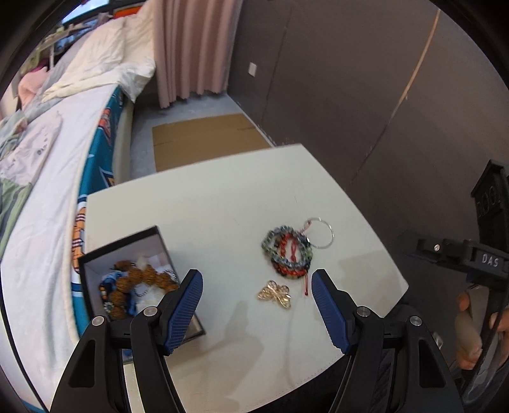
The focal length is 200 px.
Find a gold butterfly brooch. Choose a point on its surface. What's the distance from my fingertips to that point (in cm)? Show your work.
Where the fingertips would meet: at (255, 271), depth ≈ 13.1 cm
Gold butterfly brooch: at (274, 293), depth ≈ 22.3 cm
Ahead = object depth - fingertip depth = 22.3 - 13.1 = 9.2 cm
Right of the fingertips ≈ 2.3 cm
Down from the fingertips ≈ 5.2 cm
Total distance = sqrt(ahead^2 + right^2 + down^2) = sqrt(9.2^2 + 2.3^2 + 5.2^2) = 10.8 cm
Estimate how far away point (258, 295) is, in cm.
21.9
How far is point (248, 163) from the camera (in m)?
0.34
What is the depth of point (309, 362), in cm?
17.7
